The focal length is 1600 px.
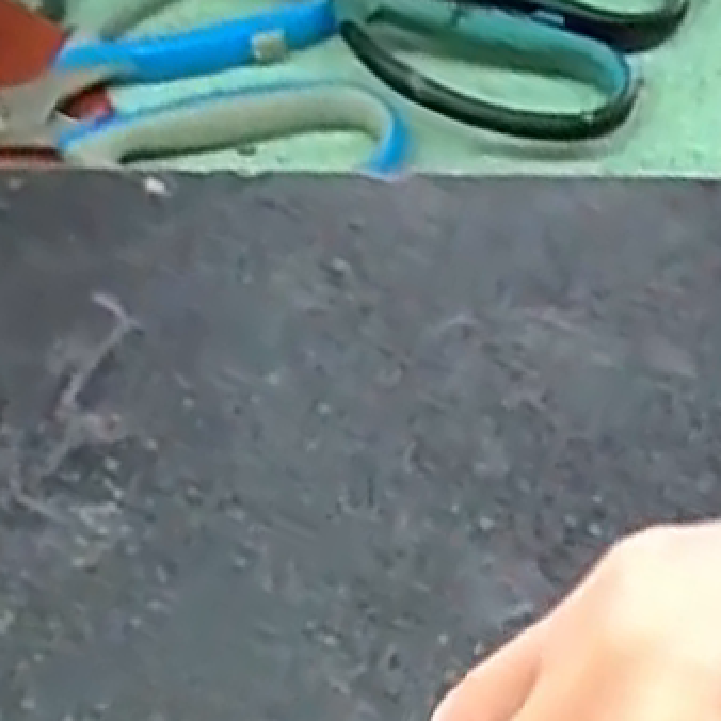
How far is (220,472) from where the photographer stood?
13.93 inches

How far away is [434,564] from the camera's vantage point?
33.3cm

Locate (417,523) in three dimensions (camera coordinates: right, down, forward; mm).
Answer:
(12, 34, 339)

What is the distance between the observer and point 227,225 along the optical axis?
402mm

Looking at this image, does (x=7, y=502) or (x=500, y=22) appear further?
(x=500, y=22)

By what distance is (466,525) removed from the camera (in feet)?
1.106

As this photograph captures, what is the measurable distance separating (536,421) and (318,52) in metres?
0.175

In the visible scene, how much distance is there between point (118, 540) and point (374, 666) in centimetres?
6.4

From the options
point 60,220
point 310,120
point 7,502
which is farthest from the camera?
point 310,120

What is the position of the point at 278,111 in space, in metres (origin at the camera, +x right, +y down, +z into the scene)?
(-0.023, -0.071, 0.455)

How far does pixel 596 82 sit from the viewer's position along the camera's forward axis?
0.457 metres

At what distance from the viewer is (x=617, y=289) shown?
1.230ft

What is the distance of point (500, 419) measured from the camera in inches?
13.93

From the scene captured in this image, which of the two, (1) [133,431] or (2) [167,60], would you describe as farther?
(2) [167,60]

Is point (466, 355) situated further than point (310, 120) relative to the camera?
No

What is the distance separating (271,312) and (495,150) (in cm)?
9.8

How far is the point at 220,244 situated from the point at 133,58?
10.6cm

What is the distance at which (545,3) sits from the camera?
46.8 centimetres

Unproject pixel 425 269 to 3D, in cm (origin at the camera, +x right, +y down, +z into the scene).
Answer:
(1.6, -2.2, 38.5)

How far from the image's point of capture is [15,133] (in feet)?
1.526

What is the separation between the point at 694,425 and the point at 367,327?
8.0 centimetres

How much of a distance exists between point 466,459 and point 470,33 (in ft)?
0.544

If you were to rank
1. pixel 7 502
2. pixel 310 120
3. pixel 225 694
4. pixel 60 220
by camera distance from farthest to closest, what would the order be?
pixel 310 120
pixel 60 220
pixel 7 502
pixel 225 694
